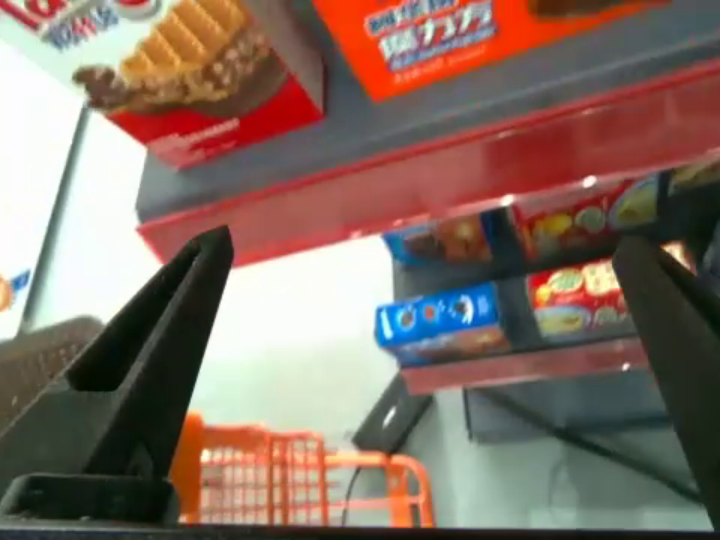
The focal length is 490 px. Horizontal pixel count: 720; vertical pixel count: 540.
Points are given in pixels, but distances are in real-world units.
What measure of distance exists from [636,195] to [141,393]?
0.535 metres

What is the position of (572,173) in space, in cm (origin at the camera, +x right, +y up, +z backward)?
(9.0, 4.1, -20.3)

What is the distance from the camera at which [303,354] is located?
4.083ft

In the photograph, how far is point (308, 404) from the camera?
118.6 centimetres

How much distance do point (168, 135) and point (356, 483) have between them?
3.185 feet

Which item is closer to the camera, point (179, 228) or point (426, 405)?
point (179, 228)

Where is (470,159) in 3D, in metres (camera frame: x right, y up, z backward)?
(0.047, 0.046, -0.204)

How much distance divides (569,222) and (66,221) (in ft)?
6.388

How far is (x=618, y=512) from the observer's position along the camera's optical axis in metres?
0.834

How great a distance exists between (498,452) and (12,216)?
1.824 metres

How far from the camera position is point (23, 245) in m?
1.833

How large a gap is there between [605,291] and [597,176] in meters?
0.282

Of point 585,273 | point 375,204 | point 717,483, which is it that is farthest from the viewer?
point 585,273

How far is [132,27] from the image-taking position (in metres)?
0.180

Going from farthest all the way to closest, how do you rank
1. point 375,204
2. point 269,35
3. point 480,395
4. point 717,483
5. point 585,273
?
point 480,395 > point 585,273 > point 375,204 > point 269,35 > point 717,483

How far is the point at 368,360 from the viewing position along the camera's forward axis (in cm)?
116.7

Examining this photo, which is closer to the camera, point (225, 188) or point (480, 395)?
point (225, 188)

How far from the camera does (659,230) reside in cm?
52.3

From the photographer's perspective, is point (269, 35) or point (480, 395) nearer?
point (269, 35)

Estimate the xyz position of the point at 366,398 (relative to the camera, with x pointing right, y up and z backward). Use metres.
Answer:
(0.017, -0.295, -1.130)

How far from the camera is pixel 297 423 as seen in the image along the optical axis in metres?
1.178

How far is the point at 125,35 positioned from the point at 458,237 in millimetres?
435

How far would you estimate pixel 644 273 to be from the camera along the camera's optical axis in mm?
108
